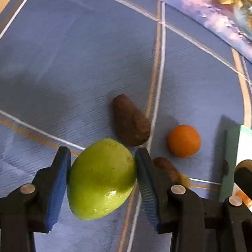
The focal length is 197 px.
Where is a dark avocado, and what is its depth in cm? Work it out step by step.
Pixel: (131, 121)
Endpoints: (115, 135), (140, 109)
Apparent span = sqrt((140 - 115)^2 + (135 - 109)^2) = 36 px
Real span ≈ 3.6 cm
Distance = focal length * real span / apparent span = 197 * 3.6 / 36 = 19.7 cm
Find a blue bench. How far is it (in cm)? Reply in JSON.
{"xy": [1, 67], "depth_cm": 18.7}
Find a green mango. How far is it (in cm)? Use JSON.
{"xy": [102, 183], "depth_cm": 9.3}
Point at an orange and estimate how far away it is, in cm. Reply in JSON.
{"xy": [183, 141], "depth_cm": 19.7}
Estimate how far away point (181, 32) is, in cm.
30.3
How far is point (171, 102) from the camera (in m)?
0.24
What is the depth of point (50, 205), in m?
0.07
